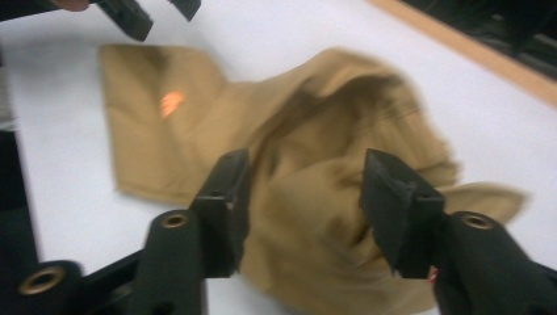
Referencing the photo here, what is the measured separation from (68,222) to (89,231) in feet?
0.06

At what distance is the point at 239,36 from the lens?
38.3 centimetres

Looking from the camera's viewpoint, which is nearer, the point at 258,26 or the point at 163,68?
the point at 163,68

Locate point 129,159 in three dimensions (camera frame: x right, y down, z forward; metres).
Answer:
(-0.125, 0.002, 0.240)

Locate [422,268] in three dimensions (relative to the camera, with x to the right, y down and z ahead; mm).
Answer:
(38, 29, 74)

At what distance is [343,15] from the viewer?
0.44m

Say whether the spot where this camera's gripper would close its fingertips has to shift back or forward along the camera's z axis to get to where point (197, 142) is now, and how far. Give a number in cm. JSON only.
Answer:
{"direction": "forward", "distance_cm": 13.2}

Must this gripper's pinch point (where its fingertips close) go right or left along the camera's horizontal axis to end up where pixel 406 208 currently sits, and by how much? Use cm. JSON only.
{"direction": "right", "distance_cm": 2.3}

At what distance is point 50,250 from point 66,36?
0.30 m

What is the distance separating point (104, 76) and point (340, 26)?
0.31 meters

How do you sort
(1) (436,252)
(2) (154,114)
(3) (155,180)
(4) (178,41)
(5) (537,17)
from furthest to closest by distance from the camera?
1. (5) (537,17)
2. (4) (178,41)
3. (2) (154,114)
4. (3) (155,180)
5. (1) (436,252)

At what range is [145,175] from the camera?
0.23 metres

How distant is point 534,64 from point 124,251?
2099 millimetres

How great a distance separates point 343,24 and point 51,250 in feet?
1.40

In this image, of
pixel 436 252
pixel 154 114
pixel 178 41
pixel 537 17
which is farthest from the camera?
pixel 537 17

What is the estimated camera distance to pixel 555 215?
0.778ft

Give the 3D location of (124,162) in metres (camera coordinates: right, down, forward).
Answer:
(-0.129, 0.004, 0.238)

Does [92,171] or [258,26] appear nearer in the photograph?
[92,171]

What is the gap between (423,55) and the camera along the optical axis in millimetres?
377

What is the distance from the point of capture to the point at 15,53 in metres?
0.34

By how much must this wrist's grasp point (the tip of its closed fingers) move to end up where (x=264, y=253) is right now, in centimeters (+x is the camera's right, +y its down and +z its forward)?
(-1.7, 5.0, 5.3)

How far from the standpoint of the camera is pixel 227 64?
34.0 cm

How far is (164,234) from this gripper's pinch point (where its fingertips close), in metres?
0.06

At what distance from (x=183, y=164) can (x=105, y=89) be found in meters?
0.12

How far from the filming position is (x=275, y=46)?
0.37 meters

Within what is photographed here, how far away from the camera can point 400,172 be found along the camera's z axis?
0.08 metres

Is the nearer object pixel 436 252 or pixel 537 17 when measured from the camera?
pixel 436 252
